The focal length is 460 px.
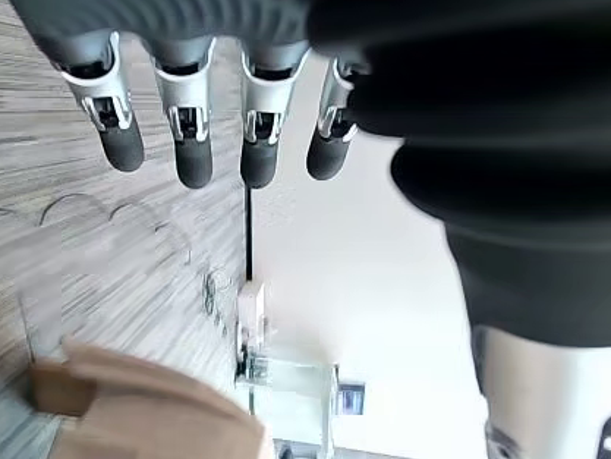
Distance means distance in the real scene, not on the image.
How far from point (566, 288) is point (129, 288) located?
1337 millimetres

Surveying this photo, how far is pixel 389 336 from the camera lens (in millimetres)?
2476

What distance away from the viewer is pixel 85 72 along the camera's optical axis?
11.3cm

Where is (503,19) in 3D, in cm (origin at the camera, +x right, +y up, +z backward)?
(2.6, 2.8, -6.9)

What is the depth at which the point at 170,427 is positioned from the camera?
2.415ft

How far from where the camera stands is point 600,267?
8.9 centimetres

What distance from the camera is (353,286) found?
8.025 ft

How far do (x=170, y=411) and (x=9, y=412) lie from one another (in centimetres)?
35.1

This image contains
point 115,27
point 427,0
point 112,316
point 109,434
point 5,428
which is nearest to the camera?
point 427,0

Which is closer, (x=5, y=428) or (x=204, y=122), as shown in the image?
(x=204, y=122)

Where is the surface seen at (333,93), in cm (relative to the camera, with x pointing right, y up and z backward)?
(0.7, 3.8, -13.6)

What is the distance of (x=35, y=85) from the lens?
95.9 cm

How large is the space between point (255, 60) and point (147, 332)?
140.9cm

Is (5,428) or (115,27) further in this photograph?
(5,428)

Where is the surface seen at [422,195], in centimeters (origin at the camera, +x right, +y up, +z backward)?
(2.3, 0.6, -9.5)

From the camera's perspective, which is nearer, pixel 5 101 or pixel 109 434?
pixel 109 434

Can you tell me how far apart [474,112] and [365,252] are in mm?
2331

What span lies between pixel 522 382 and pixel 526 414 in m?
0.01

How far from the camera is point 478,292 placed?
0.11 m

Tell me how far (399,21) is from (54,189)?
3.592ft

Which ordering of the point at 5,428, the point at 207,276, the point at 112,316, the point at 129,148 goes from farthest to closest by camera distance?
the point at 207,276 > the point at 112,316 > the point at 5,428 > the point at 129,148

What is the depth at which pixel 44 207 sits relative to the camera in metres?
0.96

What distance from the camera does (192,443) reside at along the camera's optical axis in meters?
0.68
